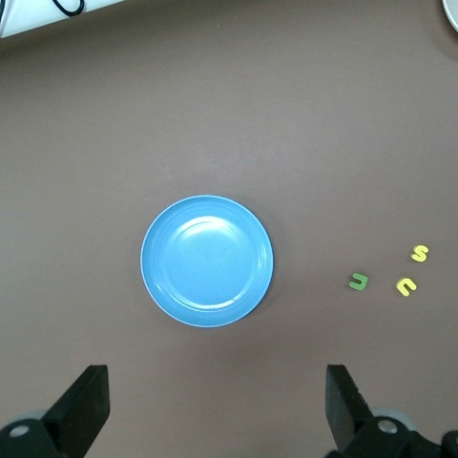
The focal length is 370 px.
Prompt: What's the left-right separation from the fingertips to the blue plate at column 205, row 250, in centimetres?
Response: 4.6 centimetres to the left

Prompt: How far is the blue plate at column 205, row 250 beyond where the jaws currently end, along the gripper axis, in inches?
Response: 15.9 inches

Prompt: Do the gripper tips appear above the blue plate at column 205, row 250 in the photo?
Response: no

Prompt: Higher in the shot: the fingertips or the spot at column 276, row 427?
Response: the fingertips

